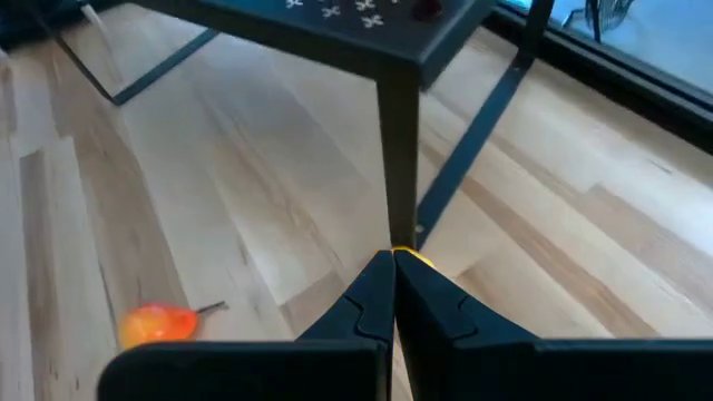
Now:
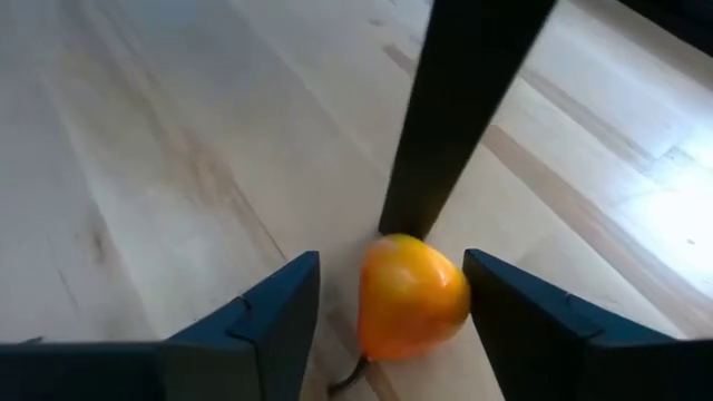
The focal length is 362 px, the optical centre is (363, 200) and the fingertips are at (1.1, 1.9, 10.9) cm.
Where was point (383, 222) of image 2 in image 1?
[392, 240]
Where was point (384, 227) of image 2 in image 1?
[394, 243]
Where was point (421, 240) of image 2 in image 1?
[413, 250]
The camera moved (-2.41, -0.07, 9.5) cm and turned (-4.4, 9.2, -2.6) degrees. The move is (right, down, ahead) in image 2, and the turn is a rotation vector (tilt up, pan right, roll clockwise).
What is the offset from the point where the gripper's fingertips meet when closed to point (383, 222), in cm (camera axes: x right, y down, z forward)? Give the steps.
In image 1: (392, 240)
Lens distortion: small
Corrected for the turn = (392, 240) rotated by (4.4, -9.2, 2.6) degrees = (333, 212)
Parallax in x = 333 − 383 = -50 px
Pixels from centre = 333 − 363 = -30 px
Depth = (focal length × move right − pixels from centre × move ahead) / parallax = (362 × (-2.41) − (-30) × 9.5) / (-50) = (-872.42 − (-285)) / (-50) = -587.42 / (-50) = 11.7 cm
Right of the camera = (x − centre x) × depth / focal length = (383 − 363) × 11.7 / 362 = 0.6 cm
Down from the camera = (y − centre y) × depth / focal length = (222 − 200) × 11.7 / 362 = 0.7 cm
Offset = (right, down, depth) − fingertips = (0.6, 0.7, 11.7) − (1.1, 1.9, 10.9) = (-0.5, -1.2, 0.8) cm
If I closed now, would that point be between the fingertips? maybe
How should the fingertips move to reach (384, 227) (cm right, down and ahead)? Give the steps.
In image 1: (394, 243)
Lens distortion: small
Corrected for the turn = (394, 243) rotated by (4.4, -9.2, 2.6) degrees = (334, 215)
Parallax in x = 334 − 384 = -50 px
Pixels from centre = 334 − 363 = -29 px
Depth = (focal length × move right − pixels from centre × move ahead) / parallax = (362 × (-2.41) − (-29) × 9.5) / (-50) = (-872.42 − (-275.5)) / (-50) = -596.92 / (-50) = 11.9 cm
Right of the camera = (x − centre x) × depth / focal length = (384 − 363) × 11.9 / 362 = 0.7 cm
Down from the camera = (y − centre y) × depth / focal length = (227 − 200) × 11.9 / 362 = 0.9 cm
Offset = (right, down, depth) − fingertips = (0.7, 0.9, 11.9) − (1.1, 1.9, 10.9) = (-0.4, -1.0, 1.0) cm
If I closed now, would that point be between the fingertips? maybe
